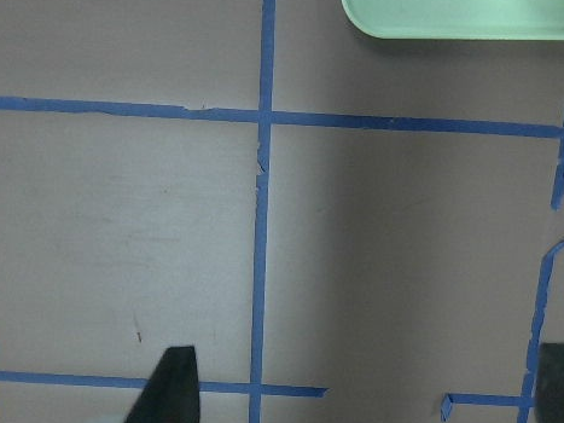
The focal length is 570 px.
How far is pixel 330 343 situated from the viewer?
483mm

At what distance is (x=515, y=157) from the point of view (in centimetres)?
43.7

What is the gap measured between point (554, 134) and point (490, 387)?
0.730ft

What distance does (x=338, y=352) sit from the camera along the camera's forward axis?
484 millimetres

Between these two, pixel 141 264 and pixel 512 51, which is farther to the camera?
pixel 141 264

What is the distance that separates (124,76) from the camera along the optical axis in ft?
1.468

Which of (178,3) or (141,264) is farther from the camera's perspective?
(141,264)

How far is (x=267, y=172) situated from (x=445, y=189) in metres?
0.143

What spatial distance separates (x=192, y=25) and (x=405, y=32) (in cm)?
16.0

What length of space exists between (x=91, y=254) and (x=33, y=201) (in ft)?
0.203

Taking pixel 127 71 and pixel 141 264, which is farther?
pixel 141 264

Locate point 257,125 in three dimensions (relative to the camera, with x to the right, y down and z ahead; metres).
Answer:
(-0.019, -0.068, 0.447)

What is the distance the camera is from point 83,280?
485mm

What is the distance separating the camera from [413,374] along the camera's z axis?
483 millimetres

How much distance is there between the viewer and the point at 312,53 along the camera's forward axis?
0.433 metres

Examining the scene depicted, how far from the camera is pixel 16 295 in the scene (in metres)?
0.493

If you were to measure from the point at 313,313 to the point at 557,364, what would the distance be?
357mm

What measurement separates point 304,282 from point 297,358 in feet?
0.230

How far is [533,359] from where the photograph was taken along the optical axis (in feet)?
1.546

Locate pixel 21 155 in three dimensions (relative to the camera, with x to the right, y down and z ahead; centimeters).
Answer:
(-20.7, -4.4, 46.7)

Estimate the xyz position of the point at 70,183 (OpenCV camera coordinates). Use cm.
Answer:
(-16.9, -2.3, 46.8)
